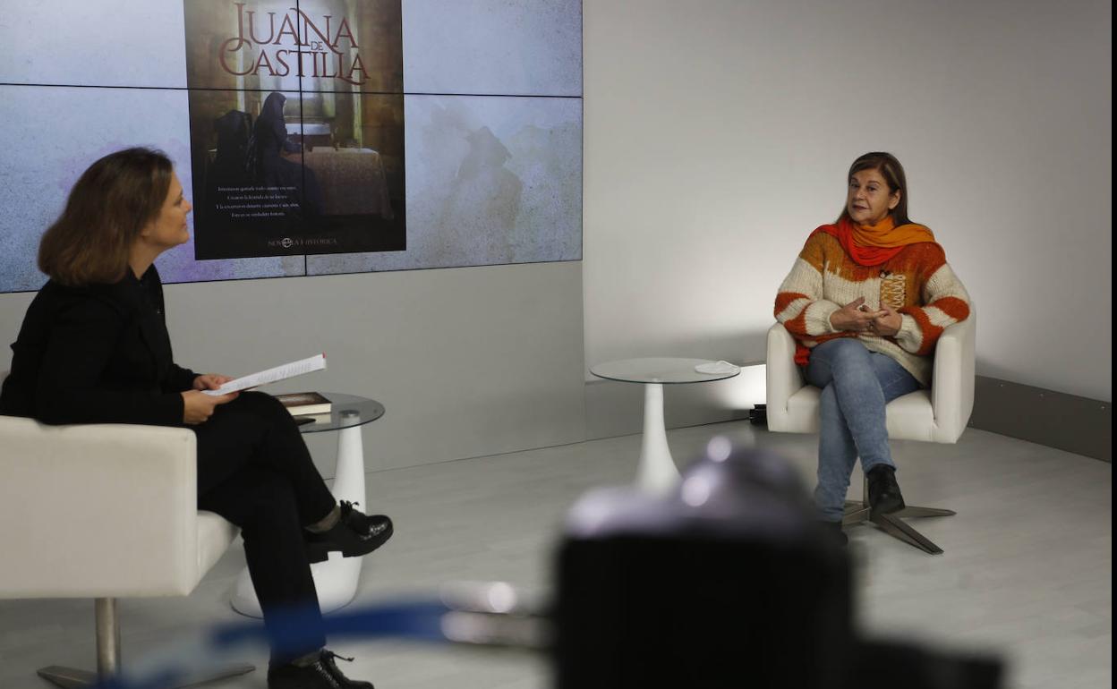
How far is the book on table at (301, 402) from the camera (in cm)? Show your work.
Edge pixels: (283, 405), (332, 402)
True span ≈ 15.1 cm
Span in pixels = sqrt((332 - 283)^2 + (405 - 402)^2) = 49 px
Focal length ≈ 1130 px
Depth = focal length * true span / span in pixels = 1130 * 15.1 / 49 = 348.2 cm
